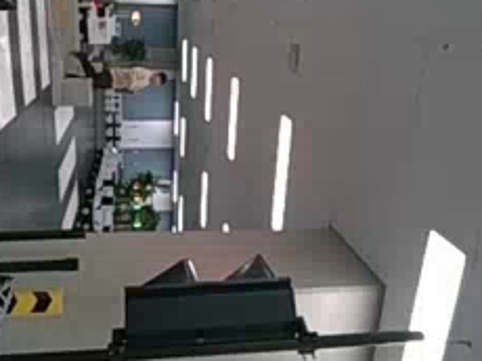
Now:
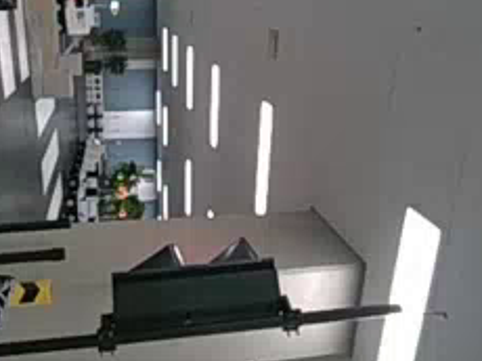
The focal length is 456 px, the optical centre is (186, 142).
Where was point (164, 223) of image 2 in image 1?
[179, 236]
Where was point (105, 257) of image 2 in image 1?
[119, 269]
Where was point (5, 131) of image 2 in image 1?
[24, 138]
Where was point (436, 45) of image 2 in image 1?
[465, 63]
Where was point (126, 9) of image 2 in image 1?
[147, 20]
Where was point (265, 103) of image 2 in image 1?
[284, 118]
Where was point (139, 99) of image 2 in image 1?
[157, 109]
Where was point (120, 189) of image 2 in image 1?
[136, 199]
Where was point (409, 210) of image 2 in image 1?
[433, 234]
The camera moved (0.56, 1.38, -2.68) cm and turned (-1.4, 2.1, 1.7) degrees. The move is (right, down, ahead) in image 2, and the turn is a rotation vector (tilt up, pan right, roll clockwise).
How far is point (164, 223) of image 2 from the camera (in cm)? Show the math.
Match in image 1: (179, 236)
Lens distortion: small
With the camera's turn undone = (179, 236) rotated by (1.4, -2.1, -1.7) degrees = (165, 225)
Disparity in y = 225 - 223 = 2 px, too small to triangulate
Depth ≈ 334.4 cm
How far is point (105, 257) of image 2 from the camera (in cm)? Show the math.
Match in image 1: (119, 269)
Lens distortion: small
With the camera's turn undone = (119, 269) rotated by (1.4, -2.1, -1.7) degrees = (106, 260)
Disparity in y = 260 - 257 = 3 px, too small to triangulate
Depth ≈ 291.5 cm
